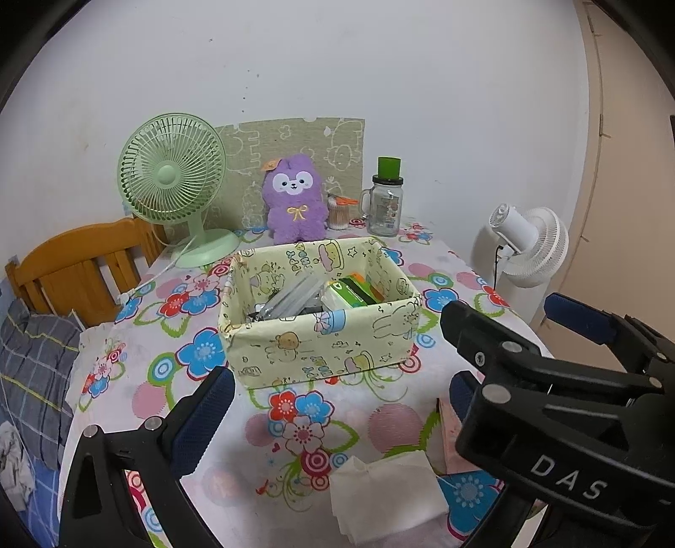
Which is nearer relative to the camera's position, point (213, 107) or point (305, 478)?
point (305, 478)

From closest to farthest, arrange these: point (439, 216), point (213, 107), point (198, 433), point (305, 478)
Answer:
point (198, 433), point (305, 478), point (213, 107), point (439, 216)

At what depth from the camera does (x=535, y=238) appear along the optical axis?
62.6 cm

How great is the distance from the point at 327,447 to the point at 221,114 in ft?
2.26

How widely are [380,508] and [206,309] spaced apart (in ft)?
1.20

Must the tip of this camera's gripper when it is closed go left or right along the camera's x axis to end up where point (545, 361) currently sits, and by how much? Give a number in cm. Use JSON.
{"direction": "right", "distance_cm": 6.0}

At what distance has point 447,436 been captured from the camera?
0.692 feet

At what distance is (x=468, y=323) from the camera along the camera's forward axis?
9.6 cm

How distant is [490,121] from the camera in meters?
0.59

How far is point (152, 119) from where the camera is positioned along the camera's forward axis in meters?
0.27

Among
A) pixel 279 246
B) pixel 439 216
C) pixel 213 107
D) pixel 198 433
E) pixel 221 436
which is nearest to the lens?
pixel 198 433

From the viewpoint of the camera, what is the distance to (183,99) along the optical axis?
0.41 metres

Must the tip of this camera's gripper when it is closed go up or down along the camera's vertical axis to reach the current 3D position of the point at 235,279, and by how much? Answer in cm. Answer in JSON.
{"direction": "up", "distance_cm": 5.3}

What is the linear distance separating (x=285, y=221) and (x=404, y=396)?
1.398 feet

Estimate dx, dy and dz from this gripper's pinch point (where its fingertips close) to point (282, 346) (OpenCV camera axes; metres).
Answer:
(-0.053, 0.012, 0.097)

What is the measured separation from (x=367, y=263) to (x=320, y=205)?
260 mm

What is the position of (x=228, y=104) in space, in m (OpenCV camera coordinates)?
(-0.270, -0.457, 0.454)

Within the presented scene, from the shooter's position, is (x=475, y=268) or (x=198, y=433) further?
(x=475, y=268)

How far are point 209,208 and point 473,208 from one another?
81.7 centimetres

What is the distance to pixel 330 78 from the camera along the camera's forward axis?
47.0 centimetres

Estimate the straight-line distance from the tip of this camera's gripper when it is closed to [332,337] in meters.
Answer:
0.10

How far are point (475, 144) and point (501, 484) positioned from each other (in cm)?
84.9

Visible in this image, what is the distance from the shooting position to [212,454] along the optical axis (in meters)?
0.20

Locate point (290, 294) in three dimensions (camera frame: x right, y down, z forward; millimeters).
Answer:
(-61, 0, 312)

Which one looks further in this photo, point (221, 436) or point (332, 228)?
point (332, 228)

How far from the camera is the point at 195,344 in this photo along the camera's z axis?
317mm

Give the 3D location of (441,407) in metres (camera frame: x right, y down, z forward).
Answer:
(0.108, 0.121, 0.244)
